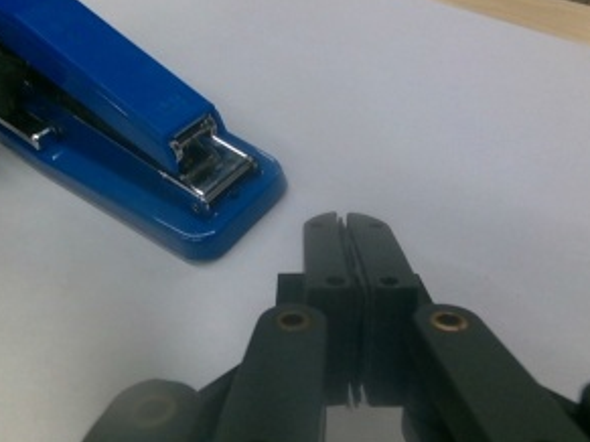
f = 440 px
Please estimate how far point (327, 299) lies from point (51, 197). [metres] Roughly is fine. Roughly 0.14 m.
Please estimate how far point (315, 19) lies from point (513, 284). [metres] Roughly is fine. Roughly 0.19 m.
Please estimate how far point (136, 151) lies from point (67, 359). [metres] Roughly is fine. Roughly 0.07 m.
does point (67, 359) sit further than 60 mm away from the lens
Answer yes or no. Yes.
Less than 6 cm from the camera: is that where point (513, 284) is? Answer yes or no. No.
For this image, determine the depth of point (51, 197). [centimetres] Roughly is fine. 17 cm from the camera.
